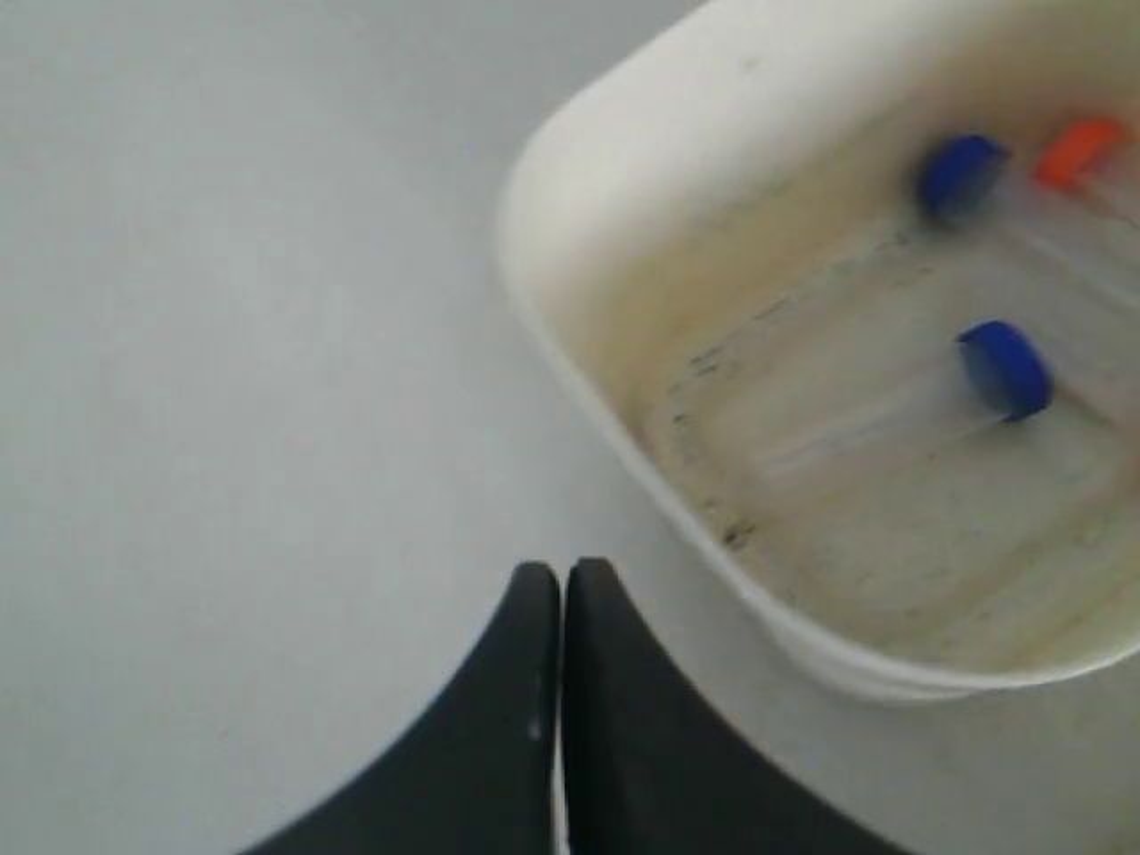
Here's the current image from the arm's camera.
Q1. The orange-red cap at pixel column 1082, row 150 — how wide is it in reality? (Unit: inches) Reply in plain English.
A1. To fit around the orange-red cap at pixel column 1082, row 150, the fingers should spread 0.7 in.

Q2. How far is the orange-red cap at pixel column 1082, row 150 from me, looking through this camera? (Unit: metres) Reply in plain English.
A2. The orange-red cap at pixel column 1082, row 150 lies at roughly 0.342 m from the camera.

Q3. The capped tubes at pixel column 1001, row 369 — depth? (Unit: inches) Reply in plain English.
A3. The z-distance from the camera to the capped tubes at pixel column 1001, row 369 is 12.2 in.

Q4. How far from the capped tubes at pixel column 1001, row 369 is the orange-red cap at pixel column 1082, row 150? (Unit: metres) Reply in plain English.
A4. Taking depth into account, the orange-red cap at pixel column 1082, row 150 and the capped tubes at pixel column 1001, row 369 are 0.102 m apart.

